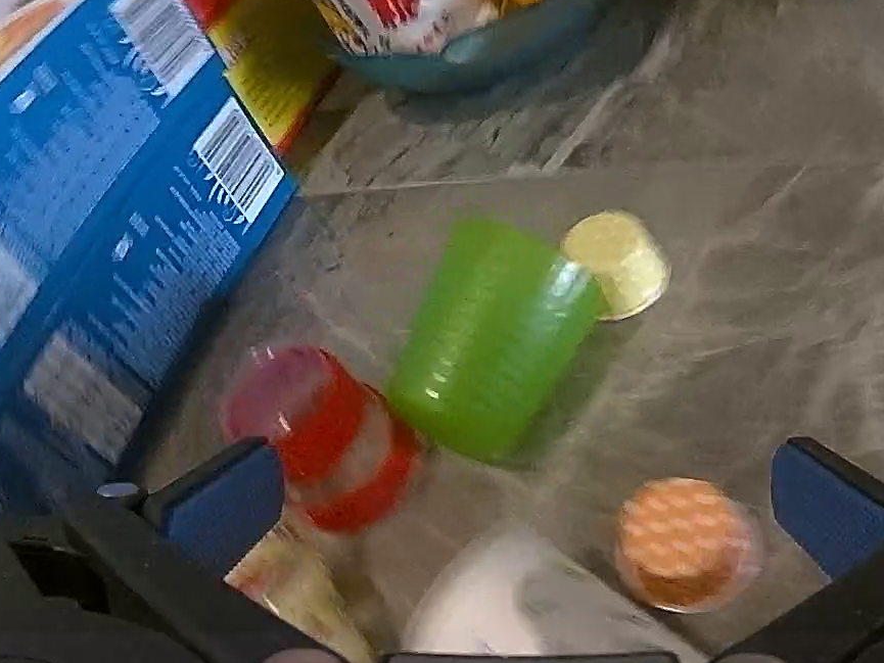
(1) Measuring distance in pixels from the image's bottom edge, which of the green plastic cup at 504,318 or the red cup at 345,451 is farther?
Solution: the green plastic cup
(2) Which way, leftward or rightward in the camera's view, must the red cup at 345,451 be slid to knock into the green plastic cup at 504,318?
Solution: rightward
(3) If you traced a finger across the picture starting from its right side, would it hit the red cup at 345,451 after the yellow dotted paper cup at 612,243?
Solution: yes
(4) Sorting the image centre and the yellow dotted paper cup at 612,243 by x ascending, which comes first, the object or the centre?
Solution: the centre
